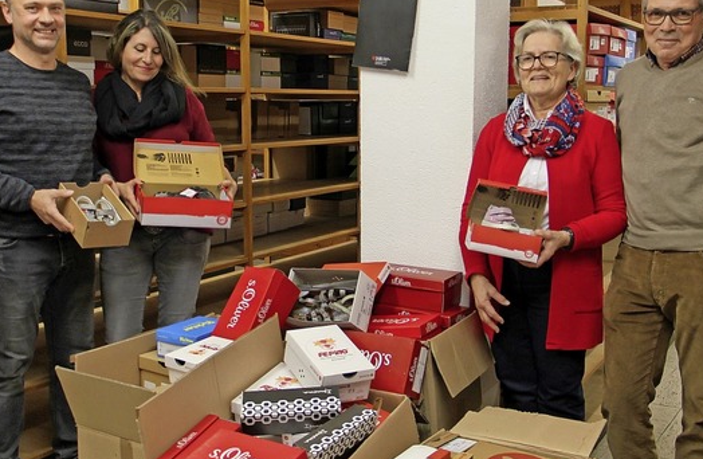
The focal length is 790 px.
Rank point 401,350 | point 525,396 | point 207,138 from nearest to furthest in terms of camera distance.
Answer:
point 401,350, point 525,396, point 207,138

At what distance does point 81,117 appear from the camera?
249 centimetres

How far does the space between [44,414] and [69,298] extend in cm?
76

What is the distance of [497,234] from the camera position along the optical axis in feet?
6.88

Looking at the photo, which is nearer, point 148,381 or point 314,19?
point 148,381

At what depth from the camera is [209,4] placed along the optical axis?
12.9ft

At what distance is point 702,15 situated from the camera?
2080mm

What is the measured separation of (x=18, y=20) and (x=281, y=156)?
119 inches

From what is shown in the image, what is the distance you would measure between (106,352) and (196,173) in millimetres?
769

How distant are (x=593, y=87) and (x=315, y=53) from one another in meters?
2.13

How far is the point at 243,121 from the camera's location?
3937mm

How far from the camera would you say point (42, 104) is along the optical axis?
2378 millimetres

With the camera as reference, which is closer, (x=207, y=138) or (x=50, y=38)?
(x=50, y=38)

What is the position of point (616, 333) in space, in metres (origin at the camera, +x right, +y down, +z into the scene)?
(0.77, 0.30, 2.30)

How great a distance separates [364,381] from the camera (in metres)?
1.89

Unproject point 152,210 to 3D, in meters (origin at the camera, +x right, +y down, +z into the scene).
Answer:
(-0.63, -0.06, 2.49)

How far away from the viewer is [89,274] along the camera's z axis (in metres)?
2.65

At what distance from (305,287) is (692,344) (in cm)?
108

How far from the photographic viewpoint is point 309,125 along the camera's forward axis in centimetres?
506

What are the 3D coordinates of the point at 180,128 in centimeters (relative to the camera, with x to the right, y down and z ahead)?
(-60, -35, 274)

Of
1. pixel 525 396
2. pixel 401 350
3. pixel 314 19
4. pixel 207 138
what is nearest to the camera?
pixel 401 350

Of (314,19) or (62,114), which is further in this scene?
(314,19)

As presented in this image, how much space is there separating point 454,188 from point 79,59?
61.2 inches
